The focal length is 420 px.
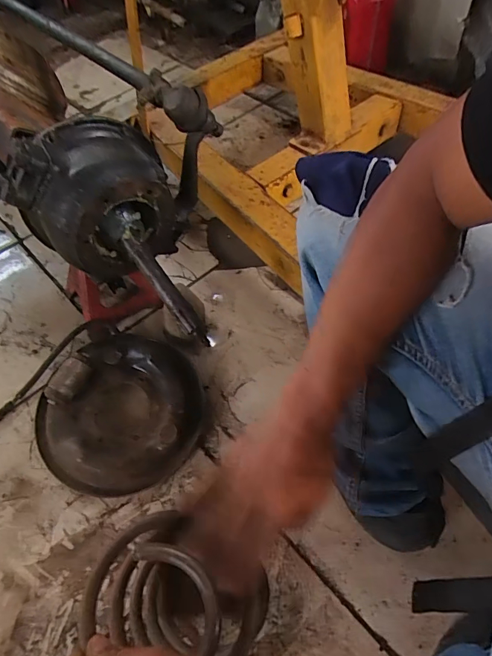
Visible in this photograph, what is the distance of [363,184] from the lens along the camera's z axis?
39.9 cm

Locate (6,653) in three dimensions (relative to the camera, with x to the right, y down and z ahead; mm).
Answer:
(-311, 423, 526)

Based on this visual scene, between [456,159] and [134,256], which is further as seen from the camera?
[134,256]

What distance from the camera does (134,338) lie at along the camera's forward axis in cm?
74.0

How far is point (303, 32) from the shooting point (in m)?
0.70

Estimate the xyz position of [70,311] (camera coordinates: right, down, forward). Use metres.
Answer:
(-0.361, -0.032, 0.857)

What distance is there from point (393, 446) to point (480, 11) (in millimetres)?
1196

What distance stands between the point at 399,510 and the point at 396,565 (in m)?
0.12

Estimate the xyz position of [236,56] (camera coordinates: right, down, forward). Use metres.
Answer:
(-0.024, -0.662, 1.041)

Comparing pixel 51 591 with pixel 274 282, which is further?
pixel 274 282

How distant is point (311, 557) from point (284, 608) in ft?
0.24

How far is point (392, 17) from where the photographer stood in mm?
1153

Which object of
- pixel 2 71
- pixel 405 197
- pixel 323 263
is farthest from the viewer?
pixel 2 71

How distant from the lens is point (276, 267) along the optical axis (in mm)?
744

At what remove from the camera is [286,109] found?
1.24 m

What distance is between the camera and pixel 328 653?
0.52 metres

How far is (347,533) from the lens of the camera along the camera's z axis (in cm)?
59.7

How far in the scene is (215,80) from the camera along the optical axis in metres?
1.02

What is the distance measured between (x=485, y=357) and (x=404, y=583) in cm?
38.2

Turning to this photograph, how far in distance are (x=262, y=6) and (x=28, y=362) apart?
111.4 cm

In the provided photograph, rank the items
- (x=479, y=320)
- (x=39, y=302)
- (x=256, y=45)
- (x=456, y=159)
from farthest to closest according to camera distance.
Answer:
(x=256, y=45) → (x=39, y=302) → (x=479, y=320) → (x=456, y=159)

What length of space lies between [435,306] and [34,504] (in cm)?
63.1

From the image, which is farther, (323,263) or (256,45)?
(256,45)
